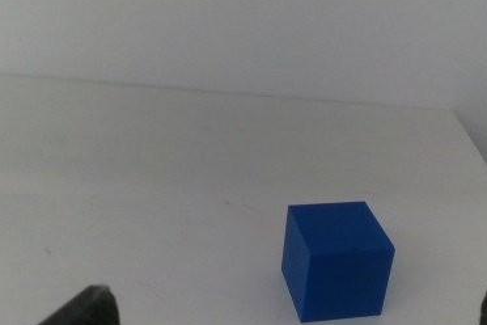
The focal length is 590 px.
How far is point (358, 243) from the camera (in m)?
0.337
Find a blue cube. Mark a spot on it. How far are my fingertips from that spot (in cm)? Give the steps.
Where the fingertips would meet: at (304, 324), depth ≈ 11.9 cm
Blue cube: at (337, 261), depth ≈ 32.9 cm
Forward = object depth - fingertip depth = 32.9 - 11.9 = 21.0 cm
Right of the fingertips ≈ 3.0 cm
Down from the fingertips ≈ 2.1 cm
Straight-line distance = √(forward² + right² + down²) = √(21.0² + 3.0² + 2.1²) = 21.3 cm
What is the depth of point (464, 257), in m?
0.424
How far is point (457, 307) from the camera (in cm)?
37.6
